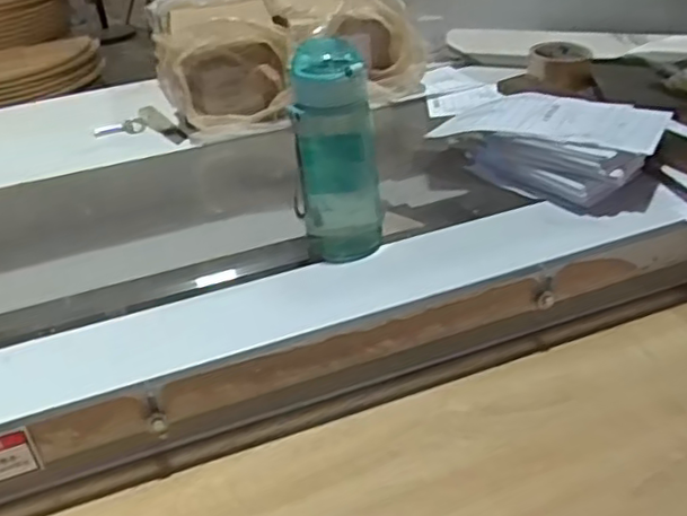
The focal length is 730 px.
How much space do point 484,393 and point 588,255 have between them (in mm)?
182

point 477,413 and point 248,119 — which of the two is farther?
point 248,119

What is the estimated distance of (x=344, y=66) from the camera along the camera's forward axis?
0.637 meters

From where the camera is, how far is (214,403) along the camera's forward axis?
2.041 feet

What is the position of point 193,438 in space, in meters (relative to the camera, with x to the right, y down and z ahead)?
(-0.130, 0.156, 0.632)

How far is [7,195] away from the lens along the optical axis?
2.785 ft

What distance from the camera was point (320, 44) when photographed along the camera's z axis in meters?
0.649

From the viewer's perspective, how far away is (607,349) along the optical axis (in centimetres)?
71.2

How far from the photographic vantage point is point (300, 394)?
0.648m

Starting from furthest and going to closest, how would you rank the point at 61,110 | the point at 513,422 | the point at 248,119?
the point at 61,110 > the point at 248,119 > the point at 513,422

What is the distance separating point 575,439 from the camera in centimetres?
63.1

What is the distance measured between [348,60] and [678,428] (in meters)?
0.426

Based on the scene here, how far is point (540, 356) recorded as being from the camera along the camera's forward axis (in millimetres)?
721

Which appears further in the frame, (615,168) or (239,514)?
(615,168)

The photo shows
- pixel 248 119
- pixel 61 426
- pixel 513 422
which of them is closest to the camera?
pixel 61 426

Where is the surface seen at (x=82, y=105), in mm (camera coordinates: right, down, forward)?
(-380, -222, 1070)

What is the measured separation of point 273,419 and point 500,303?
0.761 feet

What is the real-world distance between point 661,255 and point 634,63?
1.393 feet

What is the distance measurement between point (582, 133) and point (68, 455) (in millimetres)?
571

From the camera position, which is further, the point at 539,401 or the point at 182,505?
the point at 539,401

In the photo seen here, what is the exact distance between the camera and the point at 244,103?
38.25 inches

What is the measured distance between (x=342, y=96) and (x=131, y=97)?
0.537m

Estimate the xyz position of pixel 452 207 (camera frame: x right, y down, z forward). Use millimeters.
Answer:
(123, -57, 822)
